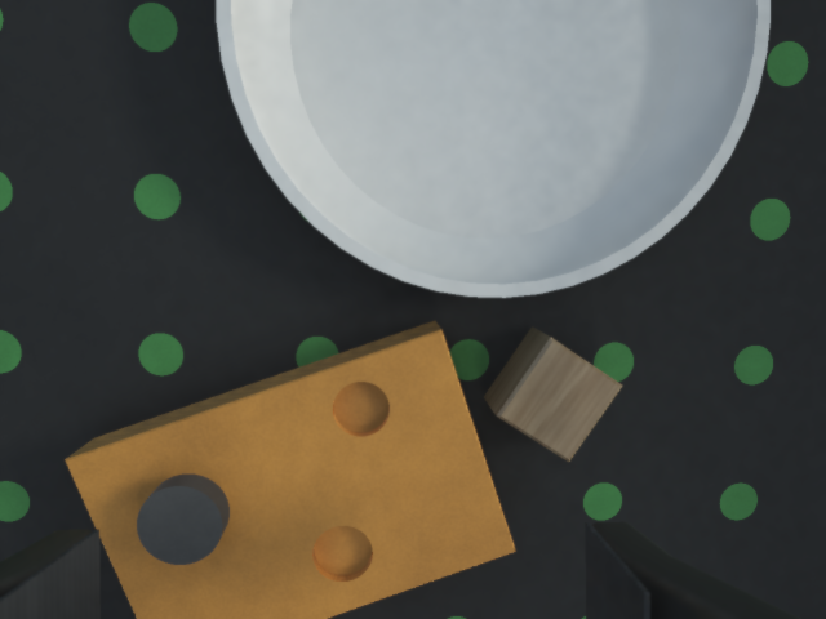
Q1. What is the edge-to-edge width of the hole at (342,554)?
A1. ~17 millimetres

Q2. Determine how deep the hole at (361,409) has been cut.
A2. ~3 millimetres

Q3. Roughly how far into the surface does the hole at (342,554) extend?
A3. ~3 millimetres

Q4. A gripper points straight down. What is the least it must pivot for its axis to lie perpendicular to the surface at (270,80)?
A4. ~39 deg

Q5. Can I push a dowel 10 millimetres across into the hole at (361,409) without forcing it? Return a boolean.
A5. True

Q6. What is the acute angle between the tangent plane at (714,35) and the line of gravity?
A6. ~48 deg

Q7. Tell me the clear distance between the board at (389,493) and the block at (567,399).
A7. ~6 millimetres

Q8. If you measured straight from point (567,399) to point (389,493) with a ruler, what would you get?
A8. ~56 millimetres

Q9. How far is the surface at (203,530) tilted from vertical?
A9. ~90 deg

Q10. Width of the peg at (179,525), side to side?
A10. ~22 millimetres

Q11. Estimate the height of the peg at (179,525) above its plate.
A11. ~8 millimetres

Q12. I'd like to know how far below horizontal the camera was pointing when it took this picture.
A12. ~82 deg

